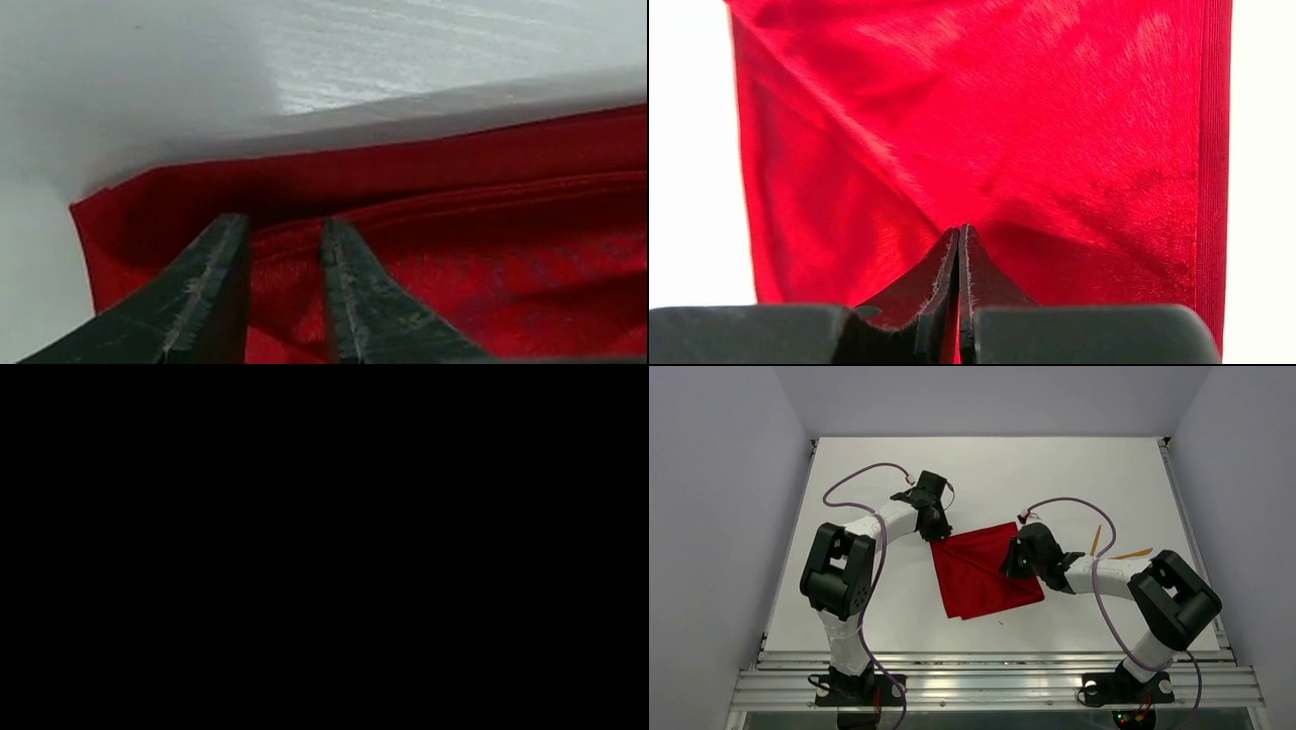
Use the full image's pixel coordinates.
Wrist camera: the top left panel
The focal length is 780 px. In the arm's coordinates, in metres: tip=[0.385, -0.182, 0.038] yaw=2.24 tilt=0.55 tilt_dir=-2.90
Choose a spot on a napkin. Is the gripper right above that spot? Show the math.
Napkin: at (628, 225)
Where the gripper would land: (262, 184)
Offset right in the picture ~ 0.093 m
Offset up in the picture ~ -0.021 m
Picture right, in the arm's axes = (cos(yaw), sin(yaw)) = (cos(2.24), sin(2.24)) = (-0.620, 0.784)
Picture up, in the arm's axes = (-sin(yaw), cos(yaw)) = (-0.784, -0.620)
Move = offset right * picture right + offset up * picture up = 0.093 * (-0.620, 0.784) + (-0.021) * (-0.784, -0.620) = (-0.041, 0.086) m
Goal = tip + move = (0.385, -0.182) + (-0.041, 0.086) = (0.344, -0.096) m
Distance to move = sqrt((-0.041)**2 + 0.086**2) = 0.095 m
Lined up (within 0.02 m)? 0.095 >= 0.02, so no
